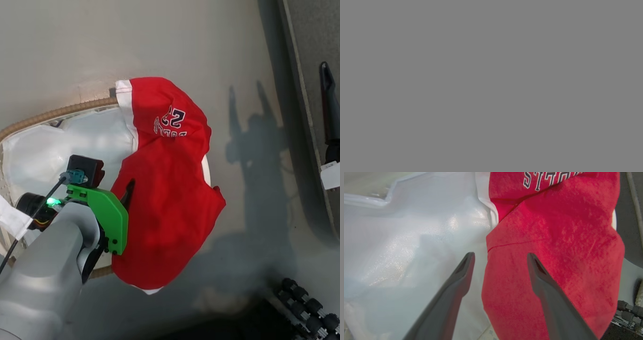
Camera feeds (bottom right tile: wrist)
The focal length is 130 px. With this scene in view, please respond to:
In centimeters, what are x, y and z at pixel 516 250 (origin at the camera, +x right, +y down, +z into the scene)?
(2.8, -0.7, 15.5)

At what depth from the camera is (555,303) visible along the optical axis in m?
0.067

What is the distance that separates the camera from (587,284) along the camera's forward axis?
13.9 centimetres

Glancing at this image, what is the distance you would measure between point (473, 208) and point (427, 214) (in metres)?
0.064

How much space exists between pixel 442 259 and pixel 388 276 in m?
0.065

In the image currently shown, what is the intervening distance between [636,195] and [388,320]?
454mm

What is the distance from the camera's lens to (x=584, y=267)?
0.138 meters

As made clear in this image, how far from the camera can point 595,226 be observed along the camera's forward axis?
126mm

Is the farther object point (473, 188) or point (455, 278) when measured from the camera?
point (473, 188)

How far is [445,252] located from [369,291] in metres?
0.096

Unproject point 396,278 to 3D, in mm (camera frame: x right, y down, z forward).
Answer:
(-120, 28, 163)

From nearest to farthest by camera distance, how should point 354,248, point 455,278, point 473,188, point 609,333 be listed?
1. point 455,278
2. point 354,248
3. point 473,188
4. point 609,333

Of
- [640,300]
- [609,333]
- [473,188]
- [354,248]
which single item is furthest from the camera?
[640,300]

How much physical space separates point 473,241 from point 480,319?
0.121 meters

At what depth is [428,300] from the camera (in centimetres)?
17.8

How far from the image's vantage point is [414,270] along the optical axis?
0.173m

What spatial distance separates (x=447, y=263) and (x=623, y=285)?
0.598 metres

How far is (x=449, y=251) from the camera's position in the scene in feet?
0.628

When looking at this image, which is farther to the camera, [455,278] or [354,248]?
[354,248]

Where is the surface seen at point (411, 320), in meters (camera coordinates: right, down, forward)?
(-0.102, 0.081, 0.166)

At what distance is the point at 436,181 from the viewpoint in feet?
0.433

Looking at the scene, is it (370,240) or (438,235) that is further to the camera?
(438,235)

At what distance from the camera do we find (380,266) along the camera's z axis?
0.495ft
